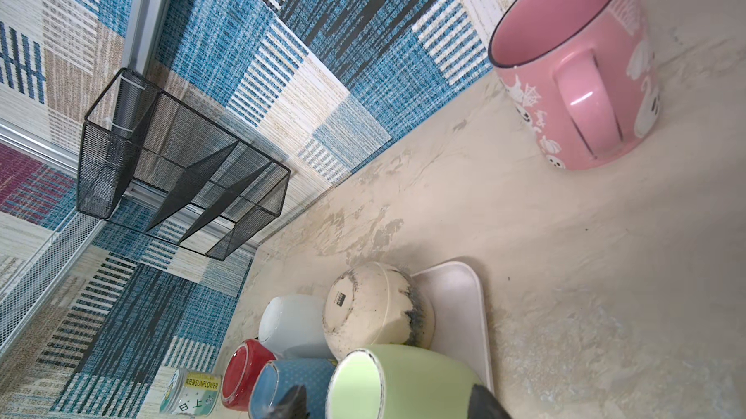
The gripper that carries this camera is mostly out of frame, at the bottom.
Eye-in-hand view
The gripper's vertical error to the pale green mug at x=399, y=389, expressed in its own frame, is 2.3 inches down.
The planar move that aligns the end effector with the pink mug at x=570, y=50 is 4.1 inches to the right and 4.3 inches up.
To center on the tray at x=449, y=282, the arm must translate right.
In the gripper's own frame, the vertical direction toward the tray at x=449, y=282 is down.
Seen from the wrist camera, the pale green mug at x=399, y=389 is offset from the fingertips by 0.2 inches to the right.
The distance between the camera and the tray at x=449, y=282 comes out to 11.6 inches.
